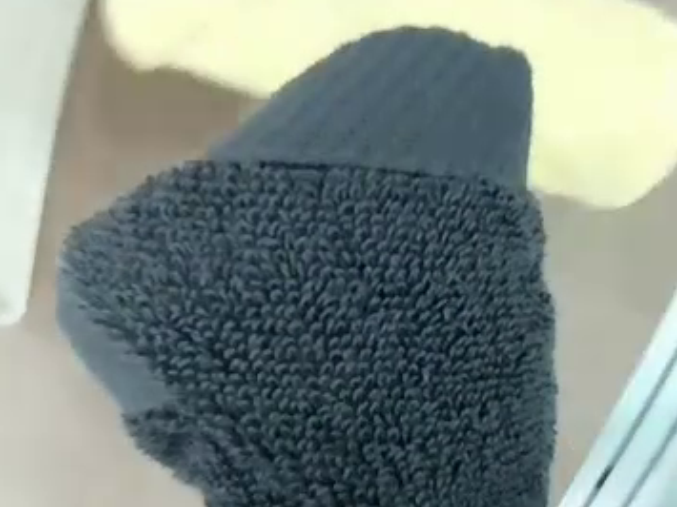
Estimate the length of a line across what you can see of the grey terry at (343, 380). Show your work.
Real size ≈ 6.2 cm
Opposite edges: (117, 403), (554, 359)
Size in the image = √((554 - 117)² + (403 - 359)²) = 439 px
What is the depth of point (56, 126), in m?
0.307
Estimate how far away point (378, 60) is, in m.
0.103
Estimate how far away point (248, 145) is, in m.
0.091
